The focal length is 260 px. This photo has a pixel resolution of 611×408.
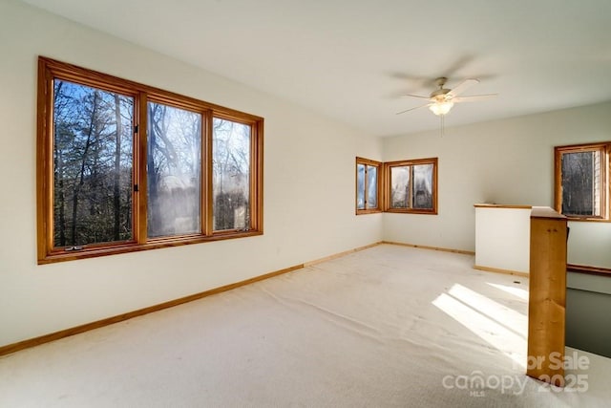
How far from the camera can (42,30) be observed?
2154 millimetres

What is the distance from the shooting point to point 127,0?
2.08 m

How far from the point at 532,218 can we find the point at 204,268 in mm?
3239

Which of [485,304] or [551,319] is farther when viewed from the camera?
[485,304]

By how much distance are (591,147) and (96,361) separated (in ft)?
23.5

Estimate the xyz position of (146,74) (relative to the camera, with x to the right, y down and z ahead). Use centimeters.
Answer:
(-168, -137, 273)

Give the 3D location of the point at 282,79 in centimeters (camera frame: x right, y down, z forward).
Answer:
(-31, -166, 347)

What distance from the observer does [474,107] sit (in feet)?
14.8

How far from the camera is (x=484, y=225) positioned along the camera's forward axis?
4.51 m

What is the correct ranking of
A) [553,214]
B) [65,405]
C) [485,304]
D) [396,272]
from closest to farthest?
[65,405] < [553,214] < [485,304] < [396,272]

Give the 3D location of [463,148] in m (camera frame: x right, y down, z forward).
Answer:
(3.46, -1.21, 5.67)

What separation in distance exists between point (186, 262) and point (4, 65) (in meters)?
2.24

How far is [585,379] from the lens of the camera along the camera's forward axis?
1.70m

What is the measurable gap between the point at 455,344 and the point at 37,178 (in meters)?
3.75

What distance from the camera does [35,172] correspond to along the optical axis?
2.13 meters

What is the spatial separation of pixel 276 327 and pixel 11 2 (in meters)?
3.44

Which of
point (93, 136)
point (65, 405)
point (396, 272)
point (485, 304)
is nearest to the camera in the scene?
point (65, 405)

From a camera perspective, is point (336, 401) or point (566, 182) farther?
point (566, 182)

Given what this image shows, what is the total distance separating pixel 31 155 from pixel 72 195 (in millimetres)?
432

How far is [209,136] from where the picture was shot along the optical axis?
329 centimetres

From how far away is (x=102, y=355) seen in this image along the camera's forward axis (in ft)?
6.52

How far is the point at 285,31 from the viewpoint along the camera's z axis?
96.1 inches

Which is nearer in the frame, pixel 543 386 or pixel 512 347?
pixel 543 386
